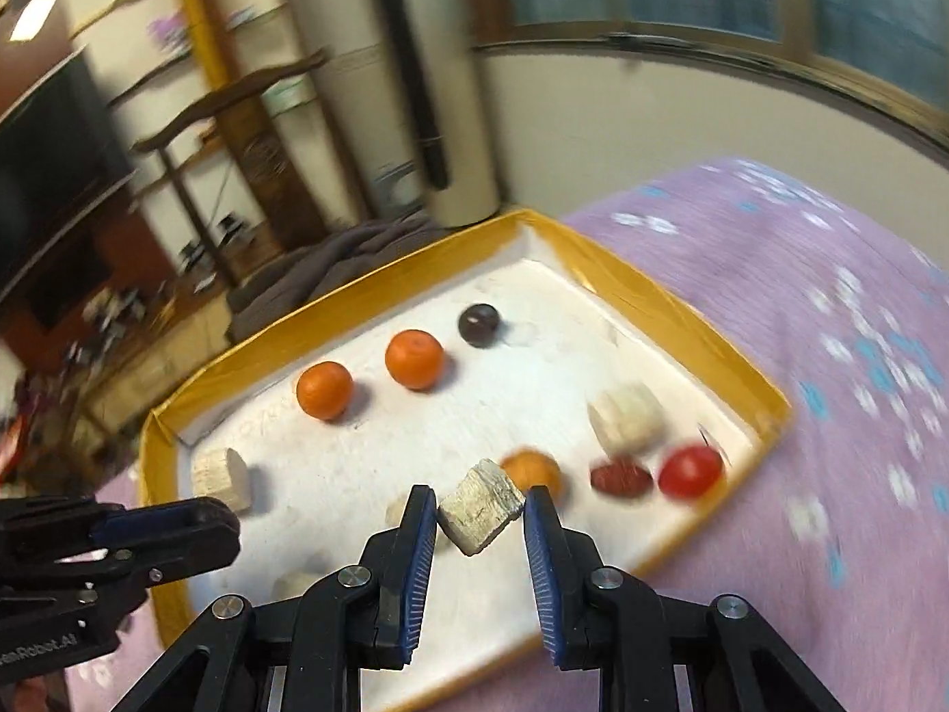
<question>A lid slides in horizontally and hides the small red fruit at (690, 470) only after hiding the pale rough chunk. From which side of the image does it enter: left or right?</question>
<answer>left</answer>
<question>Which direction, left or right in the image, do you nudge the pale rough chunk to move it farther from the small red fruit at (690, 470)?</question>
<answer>left</answer>
